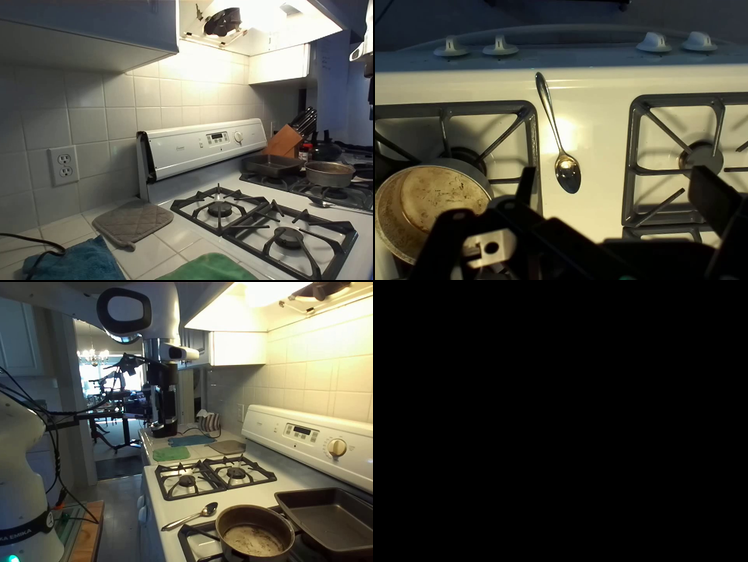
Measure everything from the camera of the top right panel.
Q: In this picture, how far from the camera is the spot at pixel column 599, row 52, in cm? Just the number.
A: 45.3
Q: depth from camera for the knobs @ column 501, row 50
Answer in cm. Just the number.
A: 43.8
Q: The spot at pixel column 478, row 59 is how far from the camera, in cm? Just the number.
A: 42.9
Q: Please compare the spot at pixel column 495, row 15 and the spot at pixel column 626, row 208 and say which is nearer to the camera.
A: spot at pixel column 626, row 208
